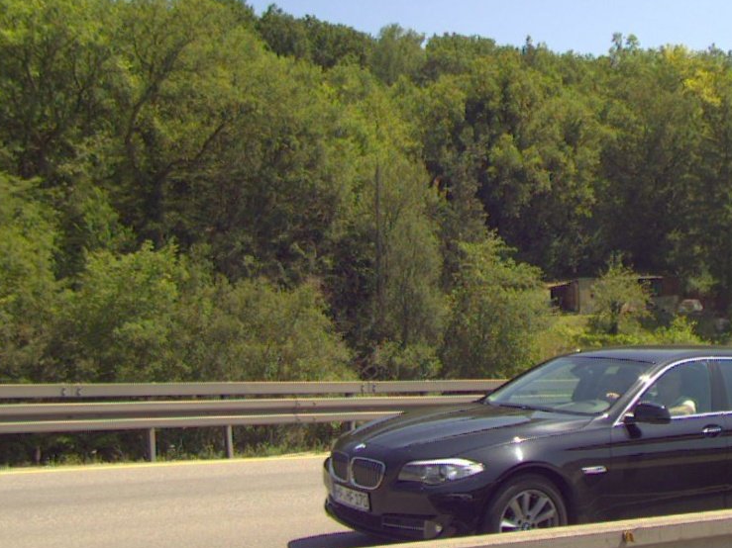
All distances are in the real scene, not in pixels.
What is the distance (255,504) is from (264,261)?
50218mm

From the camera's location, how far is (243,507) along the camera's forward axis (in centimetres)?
836

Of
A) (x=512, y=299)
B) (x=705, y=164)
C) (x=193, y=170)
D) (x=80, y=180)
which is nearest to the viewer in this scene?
(x=512, y=299)

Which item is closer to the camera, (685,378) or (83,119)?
(685,378)

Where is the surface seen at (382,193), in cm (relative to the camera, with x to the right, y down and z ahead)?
(114, -496, 6310)

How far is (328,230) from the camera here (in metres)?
61.7

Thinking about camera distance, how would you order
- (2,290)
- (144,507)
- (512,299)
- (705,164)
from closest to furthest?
(144,507), (2,290), (512,299), (705,164)

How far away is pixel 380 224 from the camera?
197 feet

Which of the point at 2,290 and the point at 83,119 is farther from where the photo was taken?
the point at 83,119

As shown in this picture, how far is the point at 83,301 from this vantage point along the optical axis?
160ft

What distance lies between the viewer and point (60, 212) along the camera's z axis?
63.5m

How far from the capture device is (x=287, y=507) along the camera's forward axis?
8280mm

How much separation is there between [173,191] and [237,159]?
12618 mm

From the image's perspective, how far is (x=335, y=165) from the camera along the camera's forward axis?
213 feet

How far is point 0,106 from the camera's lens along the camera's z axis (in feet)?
195

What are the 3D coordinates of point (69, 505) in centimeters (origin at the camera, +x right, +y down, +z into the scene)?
(-250, 190, 828)

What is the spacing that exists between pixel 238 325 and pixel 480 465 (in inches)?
1607

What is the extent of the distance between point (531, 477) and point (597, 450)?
0.59m

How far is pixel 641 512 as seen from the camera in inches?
262

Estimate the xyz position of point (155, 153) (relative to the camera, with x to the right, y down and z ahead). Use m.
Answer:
(-13.11, -7.13, 62.27)

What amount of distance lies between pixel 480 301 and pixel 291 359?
12.7 m

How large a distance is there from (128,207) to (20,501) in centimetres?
5644

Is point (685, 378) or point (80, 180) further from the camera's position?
point (80, 180)
